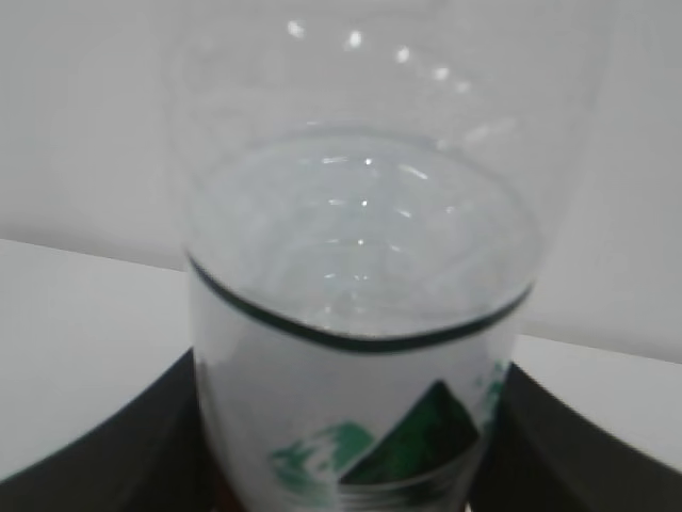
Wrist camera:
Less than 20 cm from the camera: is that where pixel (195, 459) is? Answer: Yes
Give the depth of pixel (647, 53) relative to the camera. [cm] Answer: About 25.7 cm
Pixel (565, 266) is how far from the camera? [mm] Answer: About 320 mm
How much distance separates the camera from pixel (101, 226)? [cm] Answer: About 37.7 cm
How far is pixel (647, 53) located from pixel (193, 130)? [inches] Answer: About 9.9 in
